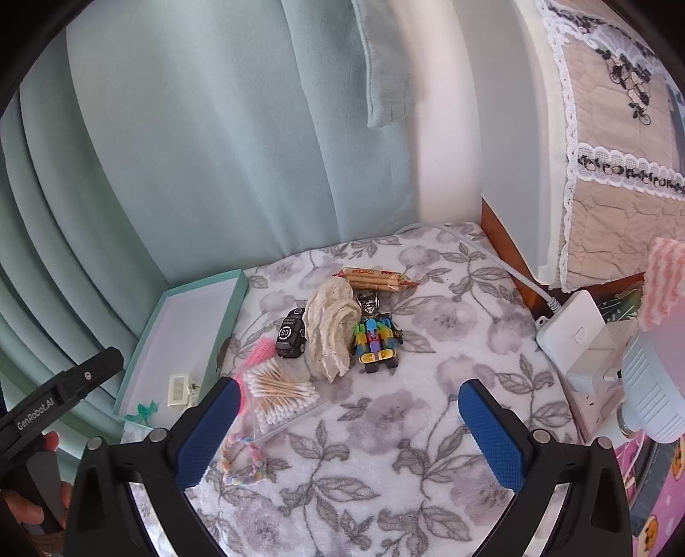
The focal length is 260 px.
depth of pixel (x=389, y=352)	24.7 centimetres
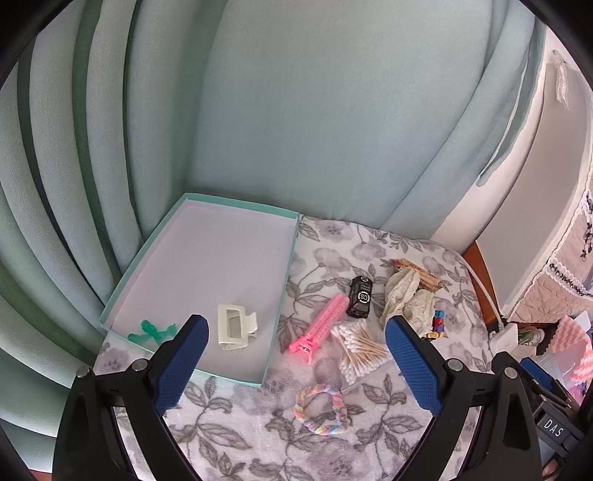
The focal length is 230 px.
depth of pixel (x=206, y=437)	17.7 centimetres
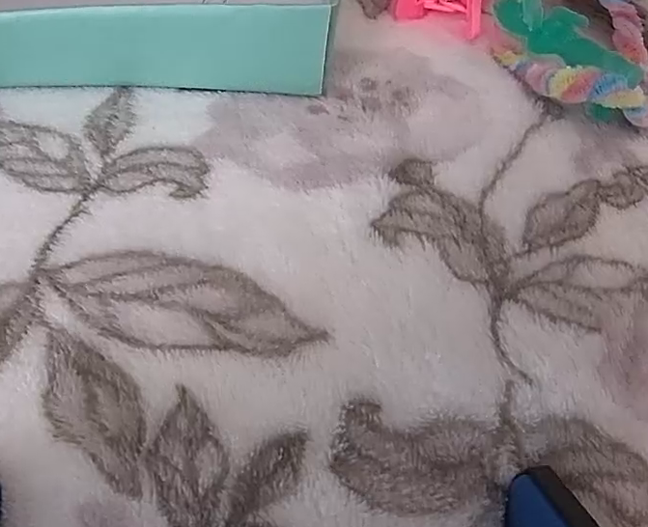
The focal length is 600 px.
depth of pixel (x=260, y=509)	10.1 centimetres
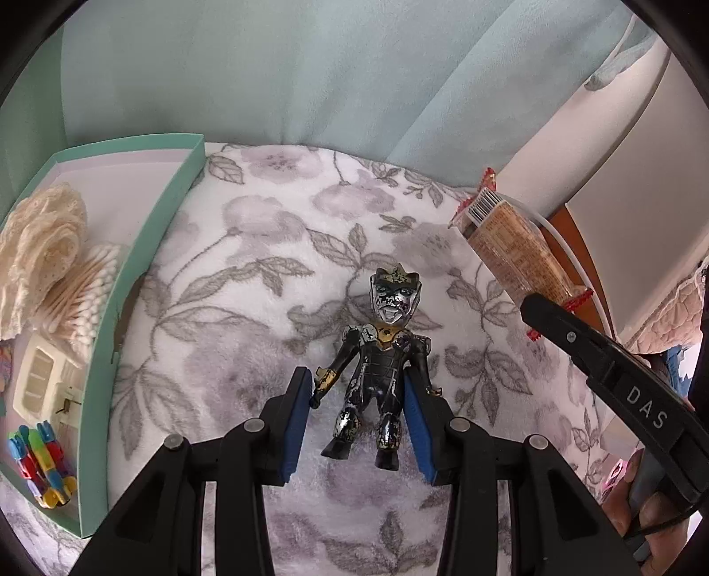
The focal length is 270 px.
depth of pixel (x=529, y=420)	16.3 centimetres
